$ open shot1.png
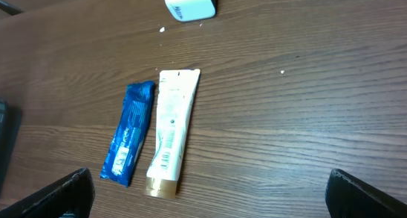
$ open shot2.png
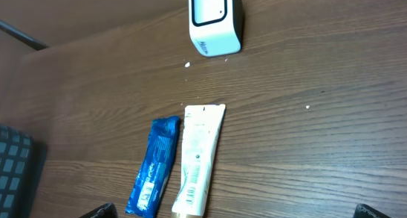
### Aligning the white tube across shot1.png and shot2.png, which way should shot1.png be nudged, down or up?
down

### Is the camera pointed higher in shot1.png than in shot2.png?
no

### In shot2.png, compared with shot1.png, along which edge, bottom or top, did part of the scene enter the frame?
top

